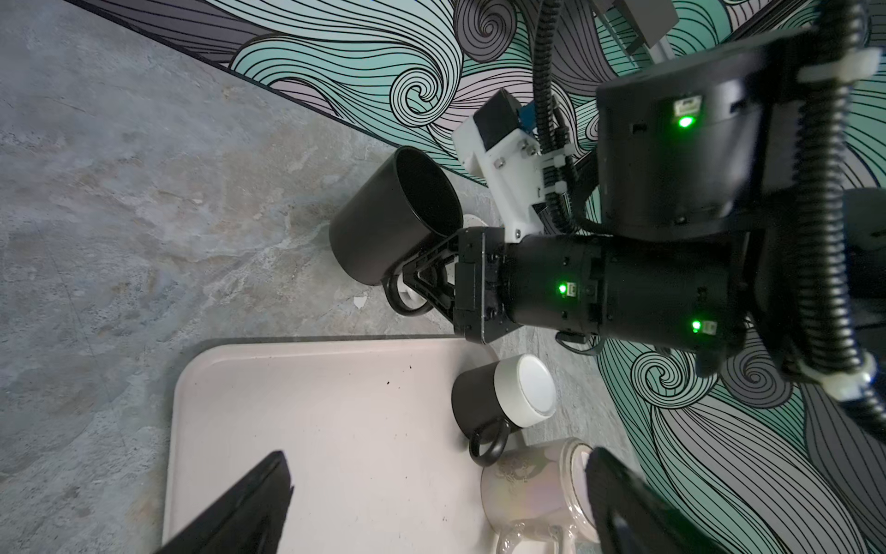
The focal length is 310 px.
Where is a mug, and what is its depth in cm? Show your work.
Position in the image: (503, 393)
Edges: (458, 426), (554, 386)
Apparent size = sqrt((554 - 458)^2 + (426 - 386)^2) = 104 px
Real size: about 12.3 cm
Distance from the camera = focal length * real size / apparent size = 310 * 12.3 / 104 = 36.7 cm
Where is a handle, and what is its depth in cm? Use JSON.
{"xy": [490, 456], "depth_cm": 33.0}
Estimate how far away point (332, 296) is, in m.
0.363
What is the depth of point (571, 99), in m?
0.652
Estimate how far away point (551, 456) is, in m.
0.319
